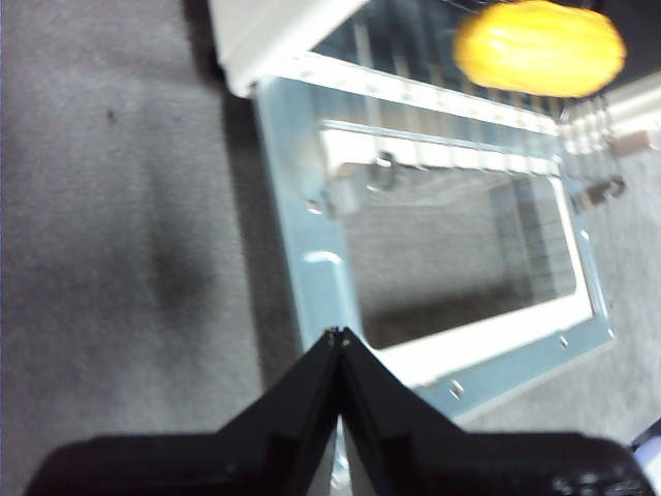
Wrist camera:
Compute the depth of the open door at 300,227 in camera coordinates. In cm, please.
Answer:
About 19.3cm from the camera.
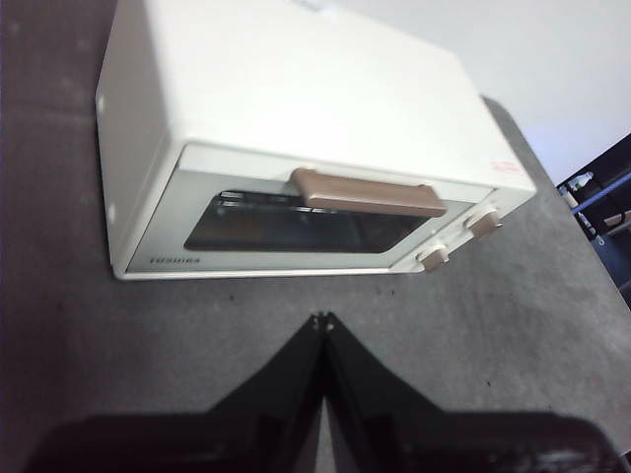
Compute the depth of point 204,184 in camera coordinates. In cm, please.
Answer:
About 28.1cm from the camera.
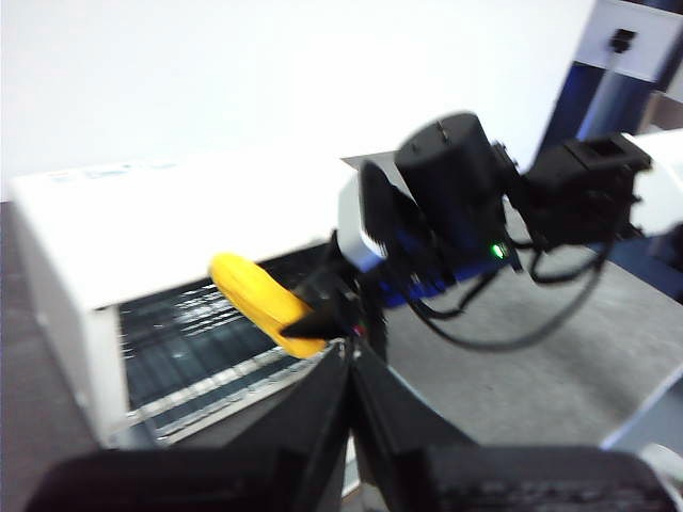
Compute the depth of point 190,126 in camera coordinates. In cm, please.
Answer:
About 87.6cm from the camera.
